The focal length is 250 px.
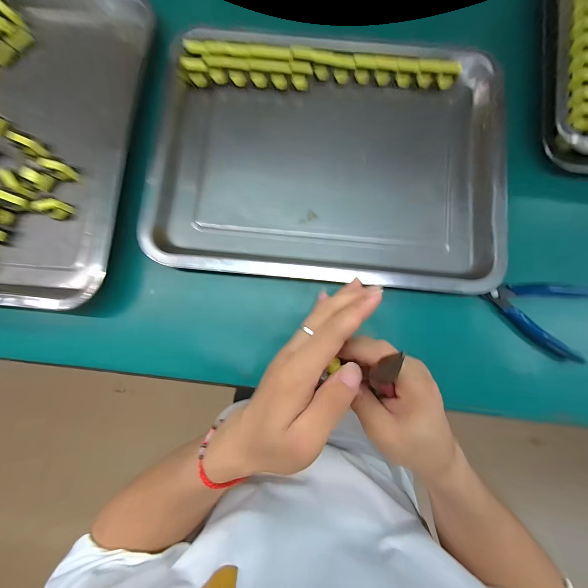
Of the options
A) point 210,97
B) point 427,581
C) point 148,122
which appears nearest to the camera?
point 427,581

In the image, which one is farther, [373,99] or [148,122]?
[373,99]

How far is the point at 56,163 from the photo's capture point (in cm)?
27.7

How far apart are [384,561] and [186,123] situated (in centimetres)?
49.4

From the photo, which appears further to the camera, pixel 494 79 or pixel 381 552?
pixel 494 79

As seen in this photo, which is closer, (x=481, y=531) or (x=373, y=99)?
(x=481, y=531)

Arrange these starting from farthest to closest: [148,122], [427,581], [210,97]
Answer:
[210,97] → [148,122] → [427,581]

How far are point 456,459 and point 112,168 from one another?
0.42 metres

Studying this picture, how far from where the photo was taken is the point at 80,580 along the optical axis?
0.20m

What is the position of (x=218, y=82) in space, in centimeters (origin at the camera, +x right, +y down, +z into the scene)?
(-9.1, -25.4, 30.0)

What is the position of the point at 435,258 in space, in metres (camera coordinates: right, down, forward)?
(0.162, -0.041, 0.286)

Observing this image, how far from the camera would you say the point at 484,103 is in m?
0.29

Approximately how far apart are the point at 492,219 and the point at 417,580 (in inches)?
13.75

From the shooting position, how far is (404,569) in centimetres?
22.1

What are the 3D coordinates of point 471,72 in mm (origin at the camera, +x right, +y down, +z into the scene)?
(211, -263, 297)

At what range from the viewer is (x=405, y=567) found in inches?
8.78

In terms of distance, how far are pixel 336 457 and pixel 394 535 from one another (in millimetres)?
85

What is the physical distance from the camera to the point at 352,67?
29.2 centimetres

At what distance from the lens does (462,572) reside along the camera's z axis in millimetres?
224

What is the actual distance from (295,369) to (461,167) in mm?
302

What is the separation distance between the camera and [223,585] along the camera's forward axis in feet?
0.58

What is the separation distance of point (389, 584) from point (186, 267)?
1.089 ft

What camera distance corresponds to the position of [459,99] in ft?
1.00
